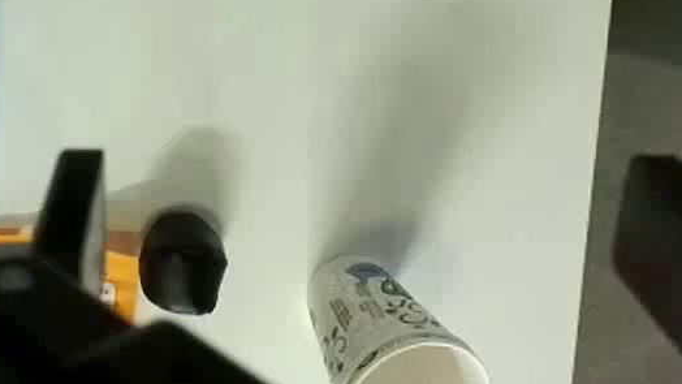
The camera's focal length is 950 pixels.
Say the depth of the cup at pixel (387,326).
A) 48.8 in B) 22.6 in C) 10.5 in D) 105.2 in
B)
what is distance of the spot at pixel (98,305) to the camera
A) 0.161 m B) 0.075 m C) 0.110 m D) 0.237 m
C)
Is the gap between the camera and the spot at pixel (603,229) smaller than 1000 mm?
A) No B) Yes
A)
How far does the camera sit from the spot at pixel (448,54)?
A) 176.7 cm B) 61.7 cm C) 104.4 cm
B)
